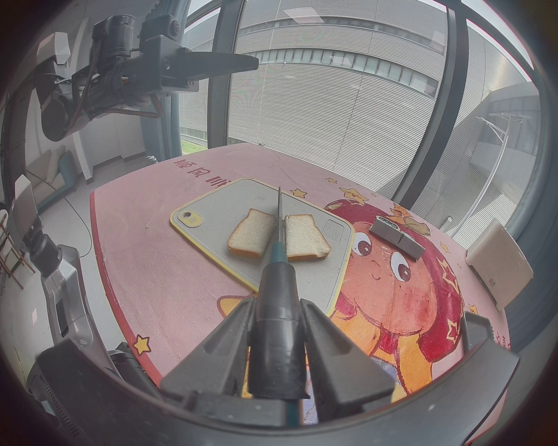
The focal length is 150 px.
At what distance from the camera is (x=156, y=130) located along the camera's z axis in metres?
1.309

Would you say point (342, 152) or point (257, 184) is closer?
point (257, 184)

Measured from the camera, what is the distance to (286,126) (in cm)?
92.5

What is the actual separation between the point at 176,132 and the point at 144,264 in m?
1.852

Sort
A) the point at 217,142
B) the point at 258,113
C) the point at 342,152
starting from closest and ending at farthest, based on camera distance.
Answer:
the point at 342,152 → the point at 258,113 → the point at 217,142

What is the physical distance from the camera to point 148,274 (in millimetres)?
135

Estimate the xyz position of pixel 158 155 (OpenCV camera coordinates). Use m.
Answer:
(-1.511, -0.850, 1.499)

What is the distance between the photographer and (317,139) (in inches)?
33.93

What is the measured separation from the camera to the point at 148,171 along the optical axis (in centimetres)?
30.8

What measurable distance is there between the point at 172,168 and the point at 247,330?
0.426m

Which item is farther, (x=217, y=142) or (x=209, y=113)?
(x=217, y=142)

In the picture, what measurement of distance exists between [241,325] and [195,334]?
0.298ft

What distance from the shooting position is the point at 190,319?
116mm

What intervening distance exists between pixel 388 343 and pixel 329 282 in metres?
0.103

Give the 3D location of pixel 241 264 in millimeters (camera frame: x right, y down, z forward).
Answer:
(-43, 48, 169)

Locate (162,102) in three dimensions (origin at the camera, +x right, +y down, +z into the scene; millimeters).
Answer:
(-1258, -1300, 1096)

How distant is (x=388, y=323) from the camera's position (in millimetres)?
138

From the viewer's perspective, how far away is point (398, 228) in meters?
0.301

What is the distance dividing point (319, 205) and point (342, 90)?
81.0 cm

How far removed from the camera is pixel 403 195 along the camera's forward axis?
1.948ft

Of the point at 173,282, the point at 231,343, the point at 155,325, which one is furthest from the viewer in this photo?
the point at 173,282

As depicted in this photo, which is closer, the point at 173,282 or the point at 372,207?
the point at 173,282

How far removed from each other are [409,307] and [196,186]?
42.0cm
